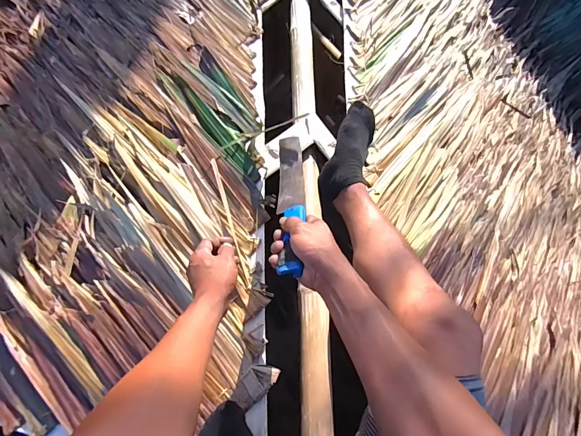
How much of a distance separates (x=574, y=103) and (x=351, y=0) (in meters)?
1.335

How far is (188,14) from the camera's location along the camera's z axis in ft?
3.367

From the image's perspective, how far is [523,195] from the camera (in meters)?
1.042

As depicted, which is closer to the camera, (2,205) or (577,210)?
(2,205)

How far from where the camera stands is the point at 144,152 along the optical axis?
2.530ft

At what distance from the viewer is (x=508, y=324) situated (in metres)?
0.698

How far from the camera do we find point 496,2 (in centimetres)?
164.9

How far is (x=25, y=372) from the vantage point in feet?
2.114

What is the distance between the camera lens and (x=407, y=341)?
0.339 metres

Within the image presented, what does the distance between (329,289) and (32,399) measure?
590 mm

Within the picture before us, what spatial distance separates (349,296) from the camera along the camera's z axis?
0.379 m

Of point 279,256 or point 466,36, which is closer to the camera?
point 279,256

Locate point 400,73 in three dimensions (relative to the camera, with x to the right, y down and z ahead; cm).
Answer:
(31.7, -41.5, 100.0)

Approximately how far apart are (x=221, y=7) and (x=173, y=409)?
106.4cm

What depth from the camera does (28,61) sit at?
3.517 ft

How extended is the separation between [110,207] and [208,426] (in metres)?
0.442

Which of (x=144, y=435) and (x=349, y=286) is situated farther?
(x=349, y=286)

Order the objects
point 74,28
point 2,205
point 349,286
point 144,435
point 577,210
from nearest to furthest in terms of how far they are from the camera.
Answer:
point 144,435 < point 349,286 < point 2,205 < point 74,28 < point 577,210

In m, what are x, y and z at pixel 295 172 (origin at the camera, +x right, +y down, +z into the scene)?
(0.010, -0.079, 0.612)

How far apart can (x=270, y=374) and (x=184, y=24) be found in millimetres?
950

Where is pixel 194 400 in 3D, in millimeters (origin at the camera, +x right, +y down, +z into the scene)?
(-83, 158, 310)

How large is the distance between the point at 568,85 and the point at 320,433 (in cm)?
196.3

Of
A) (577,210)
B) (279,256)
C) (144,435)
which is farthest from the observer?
(577,210)
